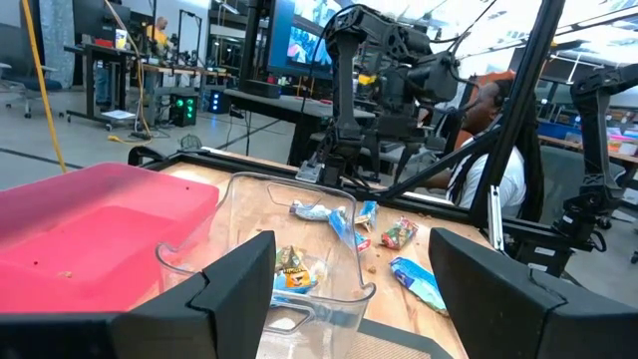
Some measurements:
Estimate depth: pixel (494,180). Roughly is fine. 73 centimeters
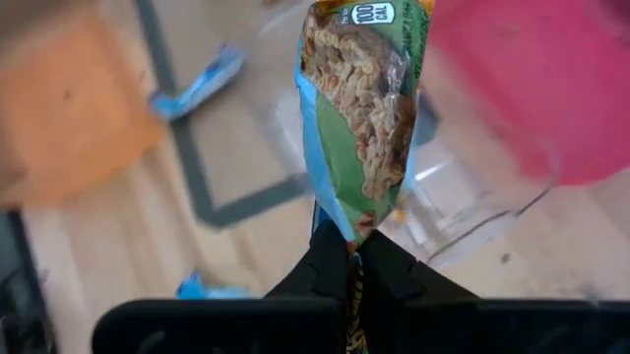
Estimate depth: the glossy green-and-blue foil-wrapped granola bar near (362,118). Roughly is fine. 8 centimeters
